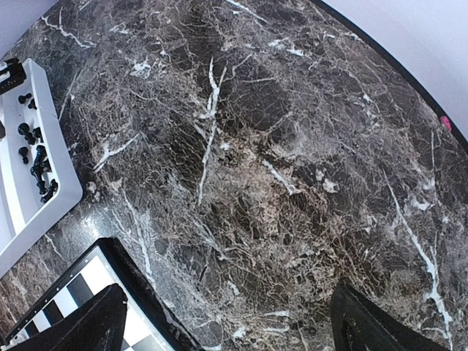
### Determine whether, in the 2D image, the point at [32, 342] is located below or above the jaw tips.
below

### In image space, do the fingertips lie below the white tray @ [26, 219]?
yes

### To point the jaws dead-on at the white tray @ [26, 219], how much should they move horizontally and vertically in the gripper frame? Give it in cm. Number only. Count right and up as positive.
(-24.6, -6.1)

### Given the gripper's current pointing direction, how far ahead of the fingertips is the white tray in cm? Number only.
12.7

